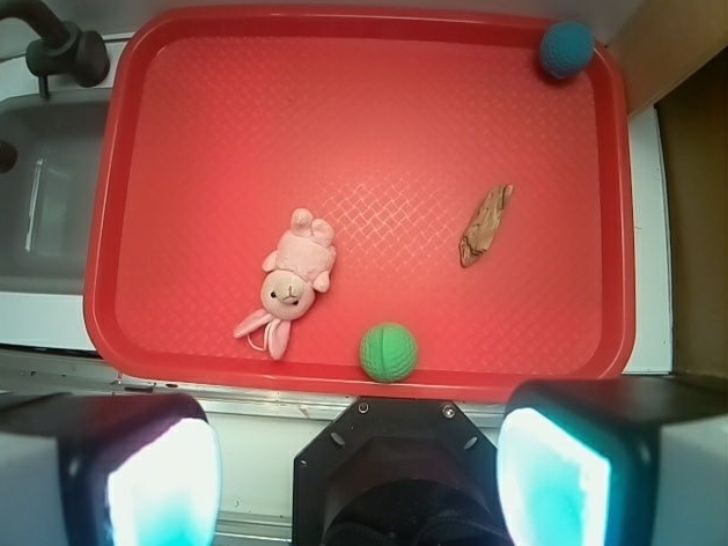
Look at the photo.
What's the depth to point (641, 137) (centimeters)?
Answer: Roughly 31.9 cm.
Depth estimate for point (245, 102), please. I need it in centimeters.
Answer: 31.0 cm from the camera.
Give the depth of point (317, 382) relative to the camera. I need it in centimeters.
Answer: It's about 27.5 cm away.
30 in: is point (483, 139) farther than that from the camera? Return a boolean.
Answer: false
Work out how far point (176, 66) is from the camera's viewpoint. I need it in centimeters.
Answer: 31.3 cm.
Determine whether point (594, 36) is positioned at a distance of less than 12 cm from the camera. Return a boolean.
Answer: false
